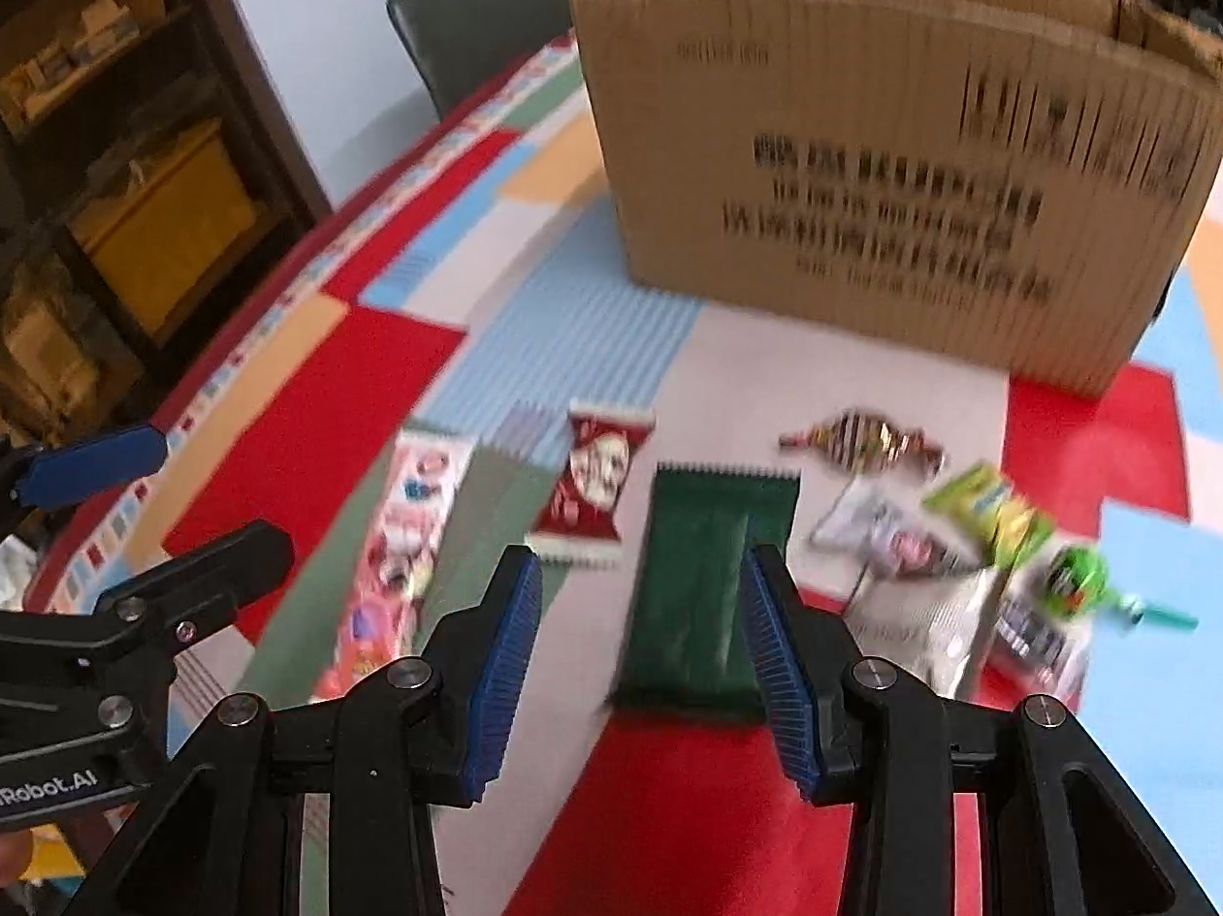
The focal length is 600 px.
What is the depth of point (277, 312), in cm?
33.5
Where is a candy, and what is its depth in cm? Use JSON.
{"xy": [574, 530], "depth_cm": 19.9}
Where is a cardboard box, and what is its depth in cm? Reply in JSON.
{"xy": [962, 150], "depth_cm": 15.6}
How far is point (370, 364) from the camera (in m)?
0.289
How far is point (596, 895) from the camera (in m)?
0.132
